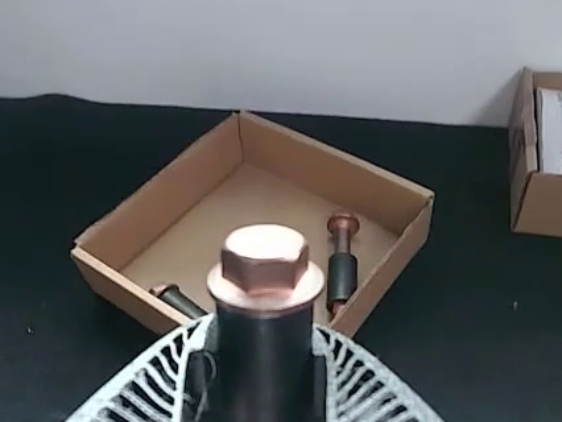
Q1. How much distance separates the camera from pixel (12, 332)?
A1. 14 inches from the camera.

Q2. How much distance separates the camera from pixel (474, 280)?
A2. 14 inches from the camera.

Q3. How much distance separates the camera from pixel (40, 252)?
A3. 16 inches from the camera.

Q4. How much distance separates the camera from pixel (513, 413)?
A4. 12 inches from the camera.

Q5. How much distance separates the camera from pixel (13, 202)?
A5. 18 inches from the camera.

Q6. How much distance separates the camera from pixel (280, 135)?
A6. 17 inches from the camera.

